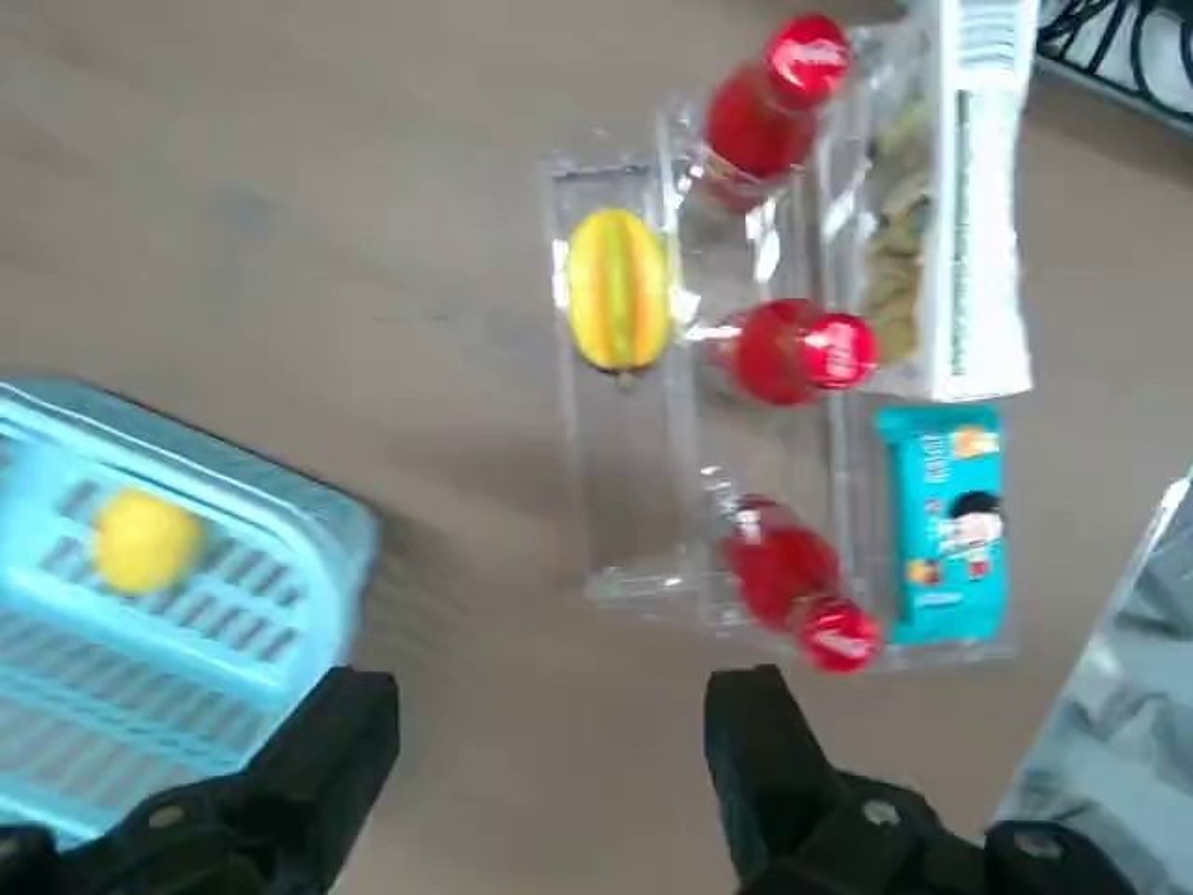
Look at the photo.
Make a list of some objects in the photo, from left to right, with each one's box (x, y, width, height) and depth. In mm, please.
- light blue plastic basket: [0, 380, 377, 467]; 478 mm
- yellow toy fruit: [95, 489, 108, 104]; 481 mm
- clear plastic tray: [544, 88, 354, 563]; 531 mm
- yellow toy fruit: [567, 209, 104, 164]; 449 mm
- red Coca-Cola bottle: [699, 15, 153, 198]; 290 mm
- red Coca-Cola bottle: [705, 298, 173, 107]; 289 mm
- red Coca-Cola bottle: [720, 494, 162, 179]; 330 mm
- white snack bag: [850, 0, 186, 403]; 262 mm
- blue snack packet: [876, 405, 132, 240]; 339 mm

